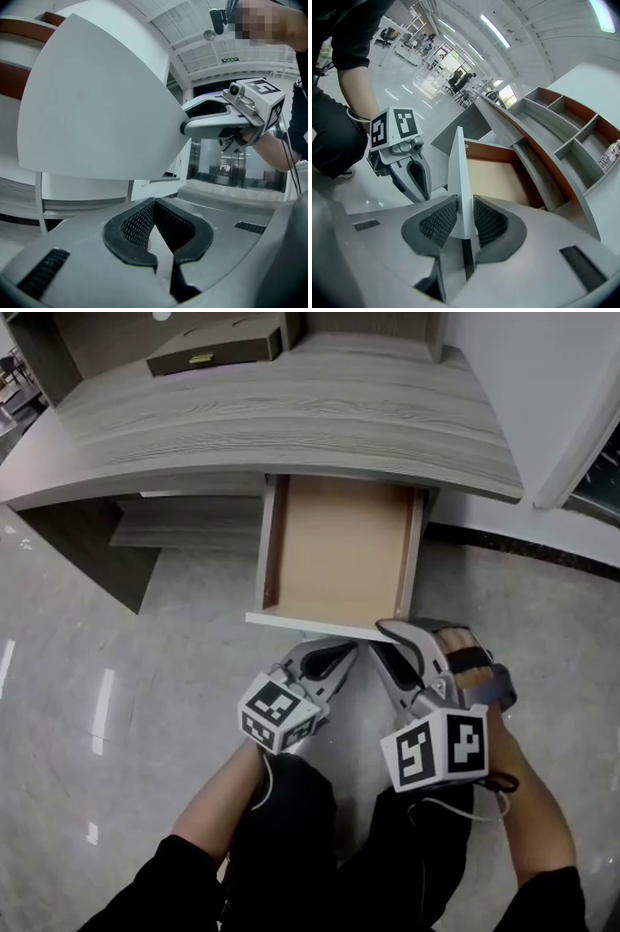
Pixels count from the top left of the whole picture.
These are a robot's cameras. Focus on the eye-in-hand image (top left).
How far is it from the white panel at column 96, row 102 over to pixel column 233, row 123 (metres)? Estimated: 0.178 metres.
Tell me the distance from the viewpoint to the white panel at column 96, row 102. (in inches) It's 2.3 inches away.
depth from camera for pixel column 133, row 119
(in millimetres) Its depth is about 88 millimetres.
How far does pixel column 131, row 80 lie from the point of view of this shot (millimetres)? Depth: 68 millimetres.
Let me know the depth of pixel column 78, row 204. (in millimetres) Roughly 147 millimetres.
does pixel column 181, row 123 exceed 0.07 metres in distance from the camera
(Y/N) Y.
